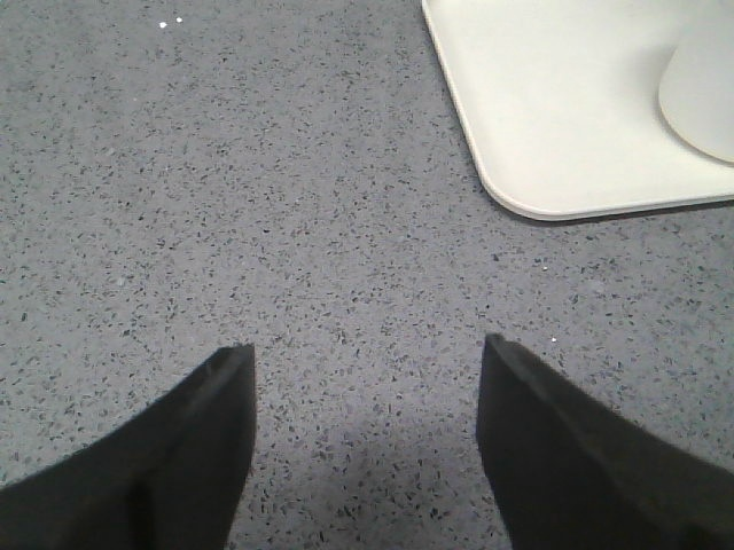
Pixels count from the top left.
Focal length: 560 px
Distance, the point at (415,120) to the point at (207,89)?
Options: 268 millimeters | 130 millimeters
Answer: 130 millimeters
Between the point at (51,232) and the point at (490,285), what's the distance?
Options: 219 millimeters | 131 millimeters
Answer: 219 millimeters
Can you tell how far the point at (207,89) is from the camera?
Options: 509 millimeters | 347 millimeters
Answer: 347 millimeters
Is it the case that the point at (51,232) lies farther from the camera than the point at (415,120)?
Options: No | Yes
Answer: No
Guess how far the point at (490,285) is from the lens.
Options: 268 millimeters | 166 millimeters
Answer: 268 millimeters
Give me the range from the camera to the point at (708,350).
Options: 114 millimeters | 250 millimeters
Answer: 250 millimeters
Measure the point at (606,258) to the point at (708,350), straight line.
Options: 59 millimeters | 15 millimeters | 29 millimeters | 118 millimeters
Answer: 59 millimeters
